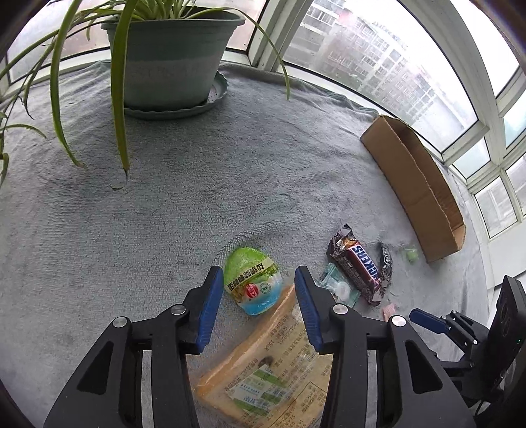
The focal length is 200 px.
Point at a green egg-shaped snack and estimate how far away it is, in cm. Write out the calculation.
Location: (253, 280)
Opposite edges: (231, 297), (273, 260)
Span in the image = sqrt((273 - 231)**2 + (297 - 260)**2) = 56 px
Actual span ~ 3.6 cm
Depth = focal length * actual span / span in the image = 200 * 3.6 / 56 = 12.9 cm
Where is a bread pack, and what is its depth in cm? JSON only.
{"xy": [273, 362], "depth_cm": 9.3}
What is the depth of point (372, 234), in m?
0.208
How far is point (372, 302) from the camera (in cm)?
15.8
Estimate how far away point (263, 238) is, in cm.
16.1
